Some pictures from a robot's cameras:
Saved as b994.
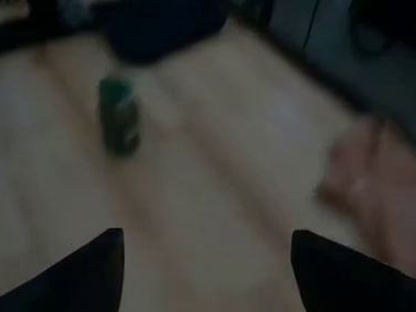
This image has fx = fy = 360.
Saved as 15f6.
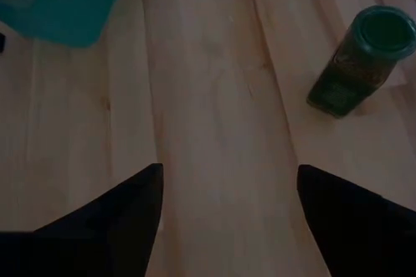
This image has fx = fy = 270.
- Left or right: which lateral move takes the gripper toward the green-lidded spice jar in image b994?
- left
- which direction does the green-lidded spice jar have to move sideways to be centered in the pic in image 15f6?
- left
